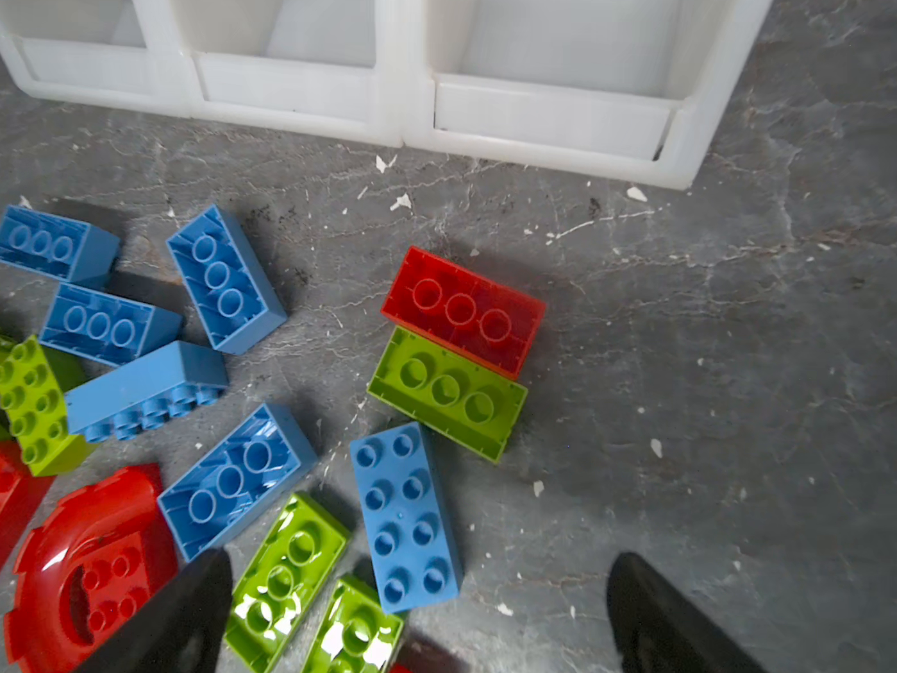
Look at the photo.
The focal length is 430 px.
I'm wondering whether the lime green brick @ (428, 382) is less wide than 0.08 metres.
Answer: yep
Length of the lime green brick @ (428, 382) (longest side)? Round it. Reply in plain English.
Answer: The estimated length of the lime green brick @ (428, 382) is 0.06 metres.
how far away is the studded blue brick @ (244, 478) from the camera in this shot
Round it. Reply in plain English.
Answer: Relative to the camera, the studded blue brick @ (244, 478) sits at a depth of 0.19 metres.
What's the camera's distance to the lime green brick @ (428, 382)? Round it. Reply in plain English.
Answer: The camera is separated from the lime green brick @ (428, 382) by 0.19 metres.
